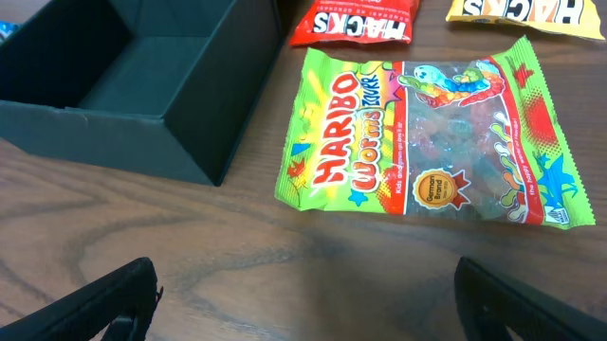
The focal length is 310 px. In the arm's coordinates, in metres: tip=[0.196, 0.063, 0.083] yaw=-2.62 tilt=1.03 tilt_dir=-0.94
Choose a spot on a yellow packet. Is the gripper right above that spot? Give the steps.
Yellow packet: pixel (567, 17)
Where the gripper would land: (331, 323)
Offset right in the image ≈ 0.206 m
Offset up in the image ≈ 0.217 m
Image right, in the arm's axes = (cos(yaw), sin(yaw)) = (cos(-2.62), sin(-2.62)) = (-0.867, -0.498)
Image up, in the arm's axes = (-sin(yaw), cos(yaw)) = (0.498, -0.867)
Move = offset right × image right + offset up × image up = 0.206 × (-0.867, -0.498) + 0.217 × (0.498, -0.867) = (-0.071, -0.291) m
Target = tip + move = (0.196, 0.063) + (-0.071, -0.291) = (0.125, -0.228) m
Length of the move = √((-0.071)² + (-0.291)²) = 0.300 m
Lined up (within 0.02 m)? 0.300 ≥ 0.02, so no
